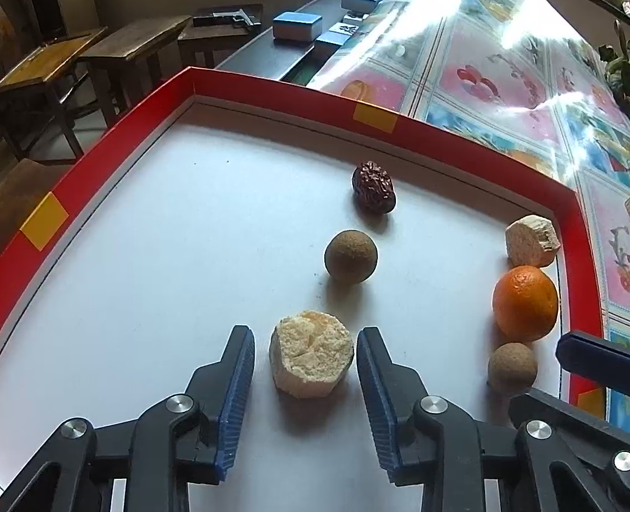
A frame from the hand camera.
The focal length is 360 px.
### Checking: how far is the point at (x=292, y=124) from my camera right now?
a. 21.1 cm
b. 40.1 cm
a

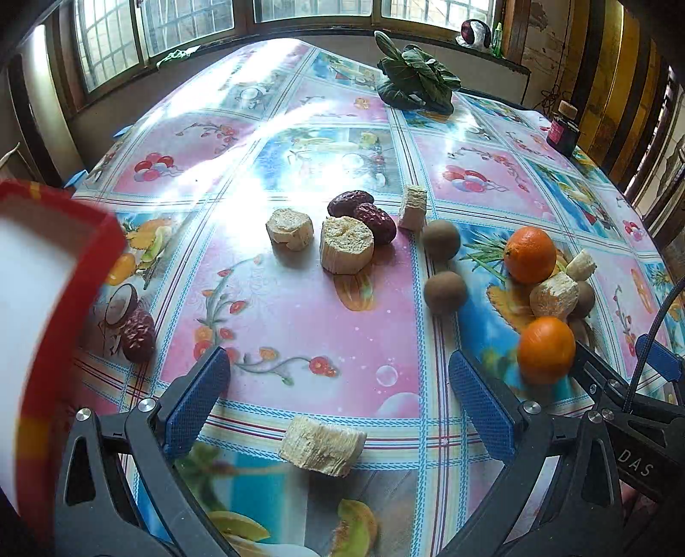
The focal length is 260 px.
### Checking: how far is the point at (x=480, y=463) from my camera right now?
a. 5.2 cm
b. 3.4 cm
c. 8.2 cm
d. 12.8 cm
c

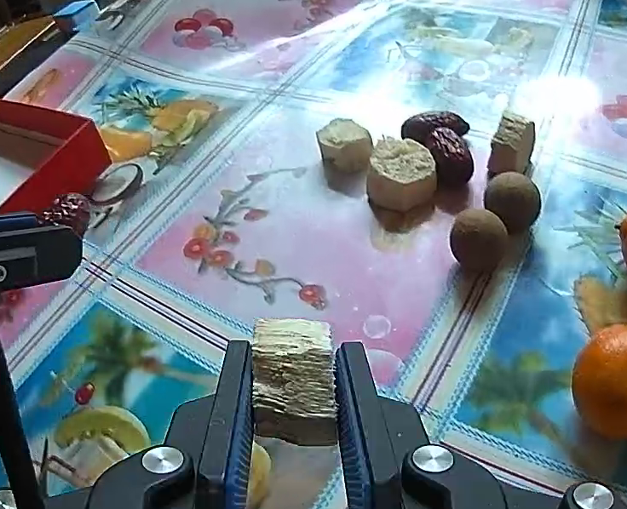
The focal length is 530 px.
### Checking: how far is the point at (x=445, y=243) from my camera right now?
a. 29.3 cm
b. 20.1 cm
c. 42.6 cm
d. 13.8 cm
b

